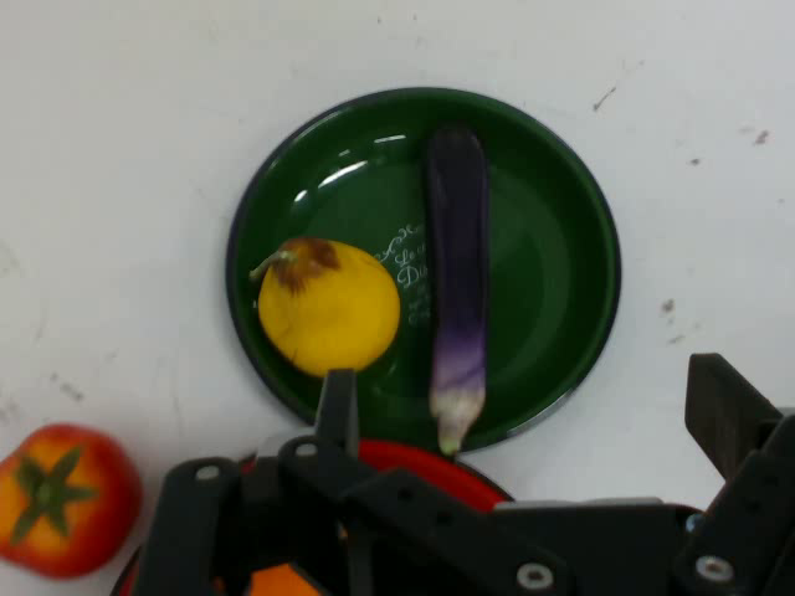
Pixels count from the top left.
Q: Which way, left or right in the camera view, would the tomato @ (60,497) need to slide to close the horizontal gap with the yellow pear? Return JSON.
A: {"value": "right"}
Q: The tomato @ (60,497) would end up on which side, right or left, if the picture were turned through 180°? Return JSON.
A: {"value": "right"}
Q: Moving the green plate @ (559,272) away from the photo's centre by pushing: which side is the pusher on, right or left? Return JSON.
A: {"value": "left"}
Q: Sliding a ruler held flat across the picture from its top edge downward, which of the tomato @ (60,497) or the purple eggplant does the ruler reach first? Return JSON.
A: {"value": "the purple eggplant"}
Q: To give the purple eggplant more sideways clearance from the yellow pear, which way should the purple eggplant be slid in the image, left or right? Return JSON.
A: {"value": "right"}
